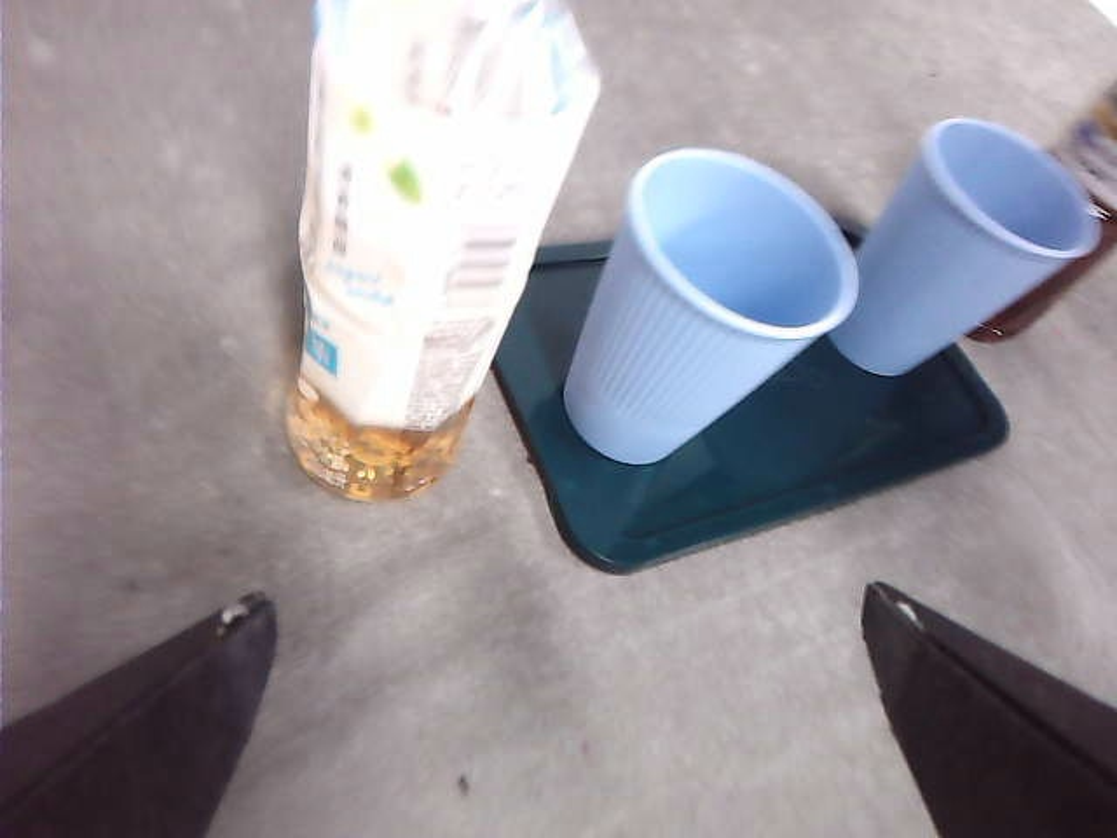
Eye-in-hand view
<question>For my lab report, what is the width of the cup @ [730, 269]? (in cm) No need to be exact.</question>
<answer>Maybe 7 cm.</answer>
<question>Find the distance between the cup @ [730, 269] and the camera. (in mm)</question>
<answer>317 mm or so.</answer>
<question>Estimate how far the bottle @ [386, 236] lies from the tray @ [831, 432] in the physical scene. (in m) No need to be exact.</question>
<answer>It's about 0.28 m.</answer>
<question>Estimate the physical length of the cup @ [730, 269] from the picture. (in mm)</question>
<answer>About 119 mm, I think.</answer>
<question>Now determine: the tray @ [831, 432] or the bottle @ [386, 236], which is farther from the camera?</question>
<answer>The farther one is the tray.</answer>
